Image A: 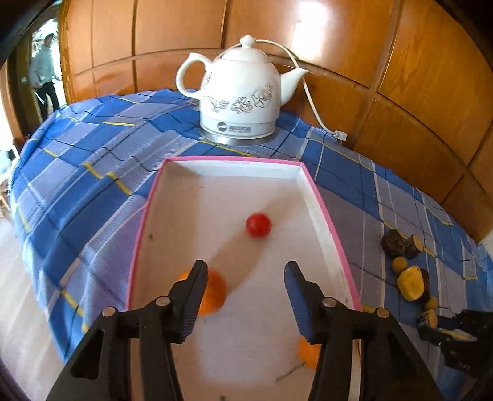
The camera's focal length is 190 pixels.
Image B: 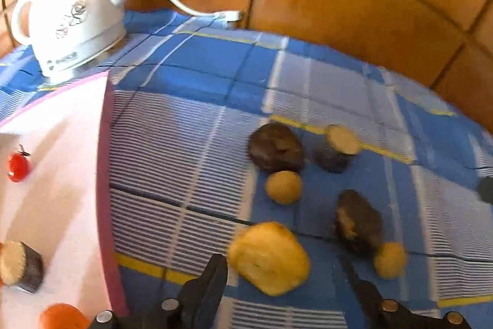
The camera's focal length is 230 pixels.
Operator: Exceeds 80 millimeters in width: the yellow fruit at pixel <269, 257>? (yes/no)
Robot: No.
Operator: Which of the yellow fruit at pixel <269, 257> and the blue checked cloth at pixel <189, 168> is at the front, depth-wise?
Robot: The yellow fruit.
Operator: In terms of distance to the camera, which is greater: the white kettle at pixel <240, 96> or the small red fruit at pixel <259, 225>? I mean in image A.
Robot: The white kettle.
